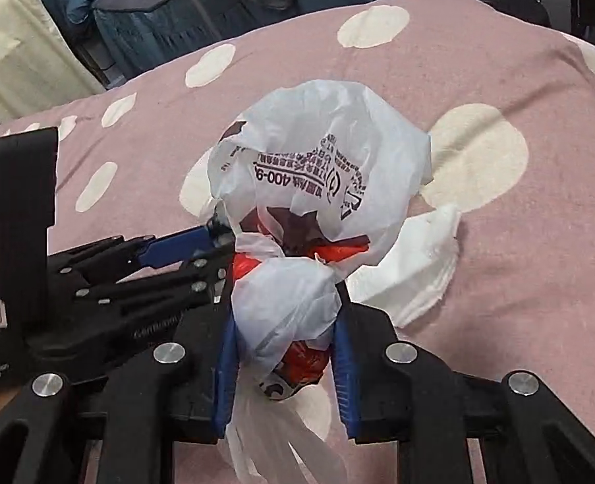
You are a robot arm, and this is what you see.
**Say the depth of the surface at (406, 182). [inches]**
Around 3.8 inches.

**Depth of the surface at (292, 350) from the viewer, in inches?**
Around 3.9 inches.

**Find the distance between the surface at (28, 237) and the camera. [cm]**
Around 13.1 centimeters.

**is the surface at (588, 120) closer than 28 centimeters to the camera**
Yep.

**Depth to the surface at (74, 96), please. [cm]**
Around 132.1 centimeters.

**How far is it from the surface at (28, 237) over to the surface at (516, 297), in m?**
Around 0.205 meters.

